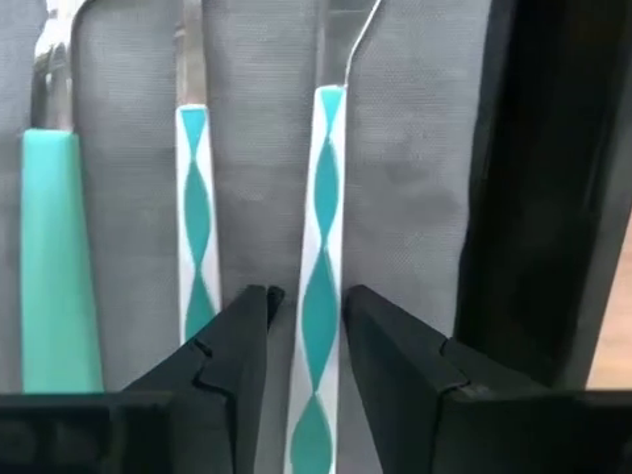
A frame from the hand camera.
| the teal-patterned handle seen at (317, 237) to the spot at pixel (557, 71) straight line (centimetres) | 6 |
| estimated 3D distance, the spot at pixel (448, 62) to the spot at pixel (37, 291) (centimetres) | 11 |
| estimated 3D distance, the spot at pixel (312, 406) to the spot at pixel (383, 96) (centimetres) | 8 |
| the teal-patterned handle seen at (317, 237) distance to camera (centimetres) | 10 |
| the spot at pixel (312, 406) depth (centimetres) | 11 |
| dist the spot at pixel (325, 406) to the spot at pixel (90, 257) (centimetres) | 7 |
